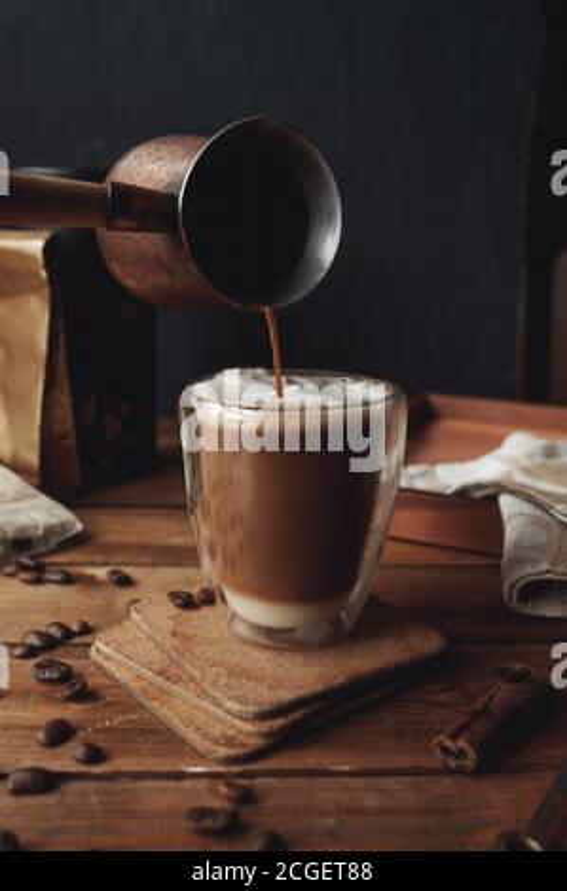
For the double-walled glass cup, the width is 3.1 inches.
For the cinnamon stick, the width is 0.7 inches.
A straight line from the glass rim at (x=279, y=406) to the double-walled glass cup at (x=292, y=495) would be 1.4 inches long.
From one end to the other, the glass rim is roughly 3.4 inches.
